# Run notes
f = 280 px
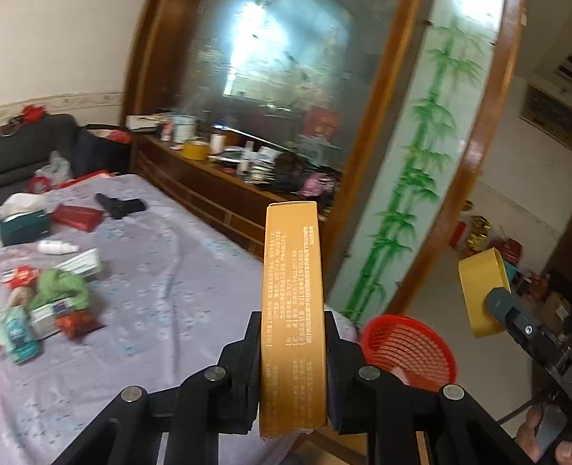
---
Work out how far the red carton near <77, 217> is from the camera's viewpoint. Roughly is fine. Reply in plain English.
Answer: Seen from the camera, the red carton near <77, 217> lies at a depth of 0.56m.
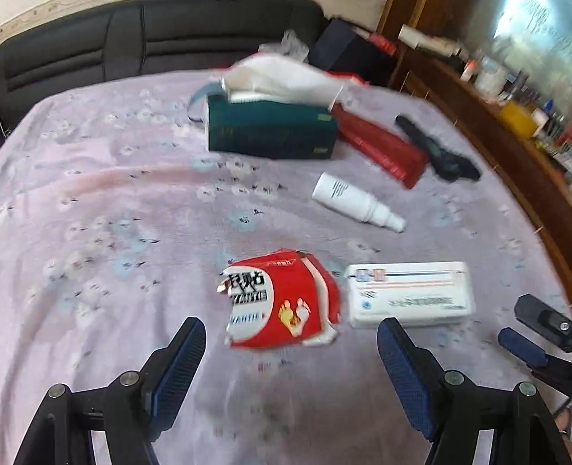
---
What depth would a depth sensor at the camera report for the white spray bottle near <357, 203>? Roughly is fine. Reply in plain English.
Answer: From where the picture was taken, the white spray bottle near <357, 203> is about 0.27m away.
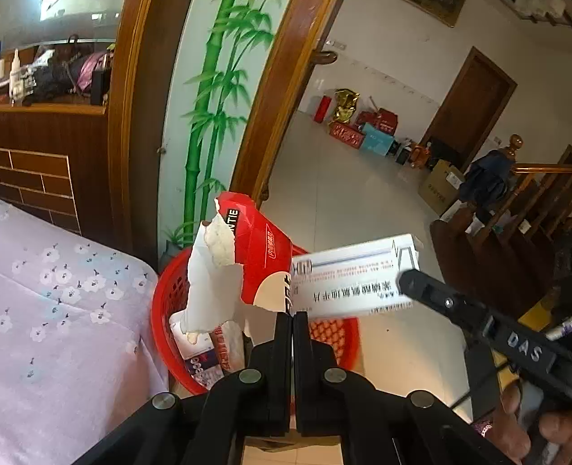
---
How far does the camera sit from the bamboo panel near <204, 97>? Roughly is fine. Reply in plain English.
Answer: The depth of the bamboo panel near <204, 97> is 0.49m.
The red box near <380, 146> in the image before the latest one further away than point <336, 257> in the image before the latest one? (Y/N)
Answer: Y
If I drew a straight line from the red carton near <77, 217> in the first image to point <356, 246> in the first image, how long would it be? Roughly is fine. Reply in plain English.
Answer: Measured point to point, the red carton near <77, 217> in the first image and point <356, 246> in the first image are 0.83m apart.
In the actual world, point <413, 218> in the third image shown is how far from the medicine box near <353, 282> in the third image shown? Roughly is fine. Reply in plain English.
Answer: As the crow flies, point <413, 218> in the third image shown to the medicine box near <353, 282> in the third image shown is 2.63m.
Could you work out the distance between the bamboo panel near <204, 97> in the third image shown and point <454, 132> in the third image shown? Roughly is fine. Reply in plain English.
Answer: A straight line from the bamboo panel near <204, 97> in the third image shown to point <454, 132> in the third image shown would be 4.35m long.
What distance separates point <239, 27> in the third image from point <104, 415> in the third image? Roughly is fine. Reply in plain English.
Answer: Measured point to point, point <239, 27> in the third image and point <104, 415> in the third image are 0.58m apart.
